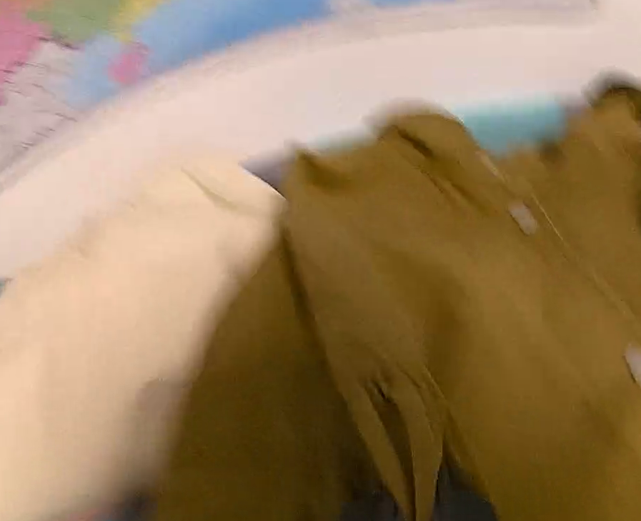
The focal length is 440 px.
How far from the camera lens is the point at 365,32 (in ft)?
1.057

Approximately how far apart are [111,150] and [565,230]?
0.363 meters

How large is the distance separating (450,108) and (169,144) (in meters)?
0.242

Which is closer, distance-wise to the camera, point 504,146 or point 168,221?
point 168,221

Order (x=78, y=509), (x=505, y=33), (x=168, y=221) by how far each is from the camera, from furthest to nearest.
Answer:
(x=505, y=33) → (x=168, y=221) → (x=78, y=509)

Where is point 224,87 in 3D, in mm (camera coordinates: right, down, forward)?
(-83, -144, 337)

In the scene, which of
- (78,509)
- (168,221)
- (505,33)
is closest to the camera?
(78,509)

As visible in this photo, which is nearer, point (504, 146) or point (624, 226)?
point (624, 226)

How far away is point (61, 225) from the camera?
1.260 feet

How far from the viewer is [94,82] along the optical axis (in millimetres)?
319

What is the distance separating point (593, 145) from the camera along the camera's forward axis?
0.888 feet

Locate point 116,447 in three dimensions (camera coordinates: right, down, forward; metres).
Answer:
(-0.099, 0.079, 0.175)

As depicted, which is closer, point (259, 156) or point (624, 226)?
point (624, 226)

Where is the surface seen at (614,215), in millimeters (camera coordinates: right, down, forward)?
(174, -35, 222)

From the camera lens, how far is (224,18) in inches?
12.00

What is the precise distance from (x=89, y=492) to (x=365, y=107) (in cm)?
33.5

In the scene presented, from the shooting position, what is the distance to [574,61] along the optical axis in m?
0.339

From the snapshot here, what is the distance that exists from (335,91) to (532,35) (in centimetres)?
18.3

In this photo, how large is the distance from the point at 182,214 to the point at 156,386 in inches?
4.07

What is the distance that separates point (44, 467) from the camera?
0.165 metres

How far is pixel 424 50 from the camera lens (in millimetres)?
333

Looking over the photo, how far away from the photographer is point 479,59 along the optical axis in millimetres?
339
